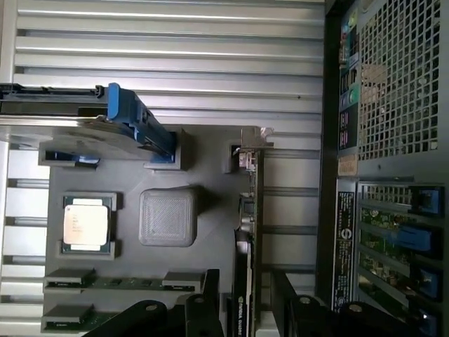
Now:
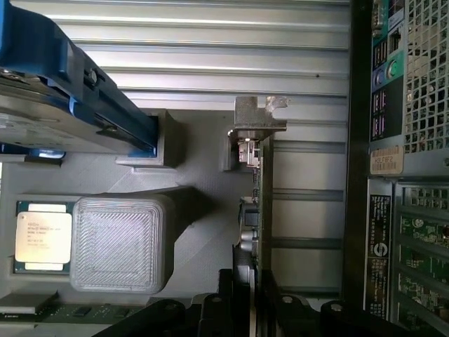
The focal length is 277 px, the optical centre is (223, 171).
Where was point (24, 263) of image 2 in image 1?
[70, 245]
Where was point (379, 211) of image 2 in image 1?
[345, 204]
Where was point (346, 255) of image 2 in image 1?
[320, 238]
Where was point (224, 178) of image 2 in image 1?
[225, 179]
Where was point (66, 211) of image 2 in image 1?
[102, 204]
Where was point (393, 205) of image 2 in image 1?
[356, 199]
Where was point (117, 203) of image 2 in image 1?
[166, 193]
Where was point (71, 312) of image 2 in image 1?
[107, 282]
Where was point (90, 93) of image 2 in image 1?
[144, 125]
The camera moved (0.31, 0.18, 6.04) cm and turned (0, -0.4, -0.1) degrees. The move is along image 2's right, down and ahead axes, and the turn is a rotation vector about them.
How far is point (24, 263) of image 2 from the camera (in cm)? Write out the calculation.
In image 1: (70, 245)
Lens distortion: small
With the camera's turn undone = (70, 245) rotated by (0, 0.4, 0.1) degrees = (72, 244)
Parallax in x = 72 − 24 = 48 px
Pixels from centre = 72 − 223 = -151 px
Depth = (focal length × move right − pixels from centre × move ahead) / parallax = (277 × 0.31 − (-151) × 6.04) / 48 = (85.87 − (-912.04)) / 48 = 997.91 / 48 = 20.8 cm
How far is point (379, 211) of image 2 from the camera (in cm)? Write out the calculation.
In image 1: (345, 204)
Lens distortion: small
With the camera's turn undone = (345, 204) rotated by (0, 0.4, 0.1) degrees = (347, 204)
Parallax in x = 347 − 379 = -32 px
Pixels from centre = 347 − 223 = 124 px
Depth = (focal length × move right − pixels from centre × move ahead) / parallax = (277 × 0.31 − 124 × 6.04) / (-32) = (85.87 − 748.96) / (-32) = -663.09 / (-32) = 20.7 cm
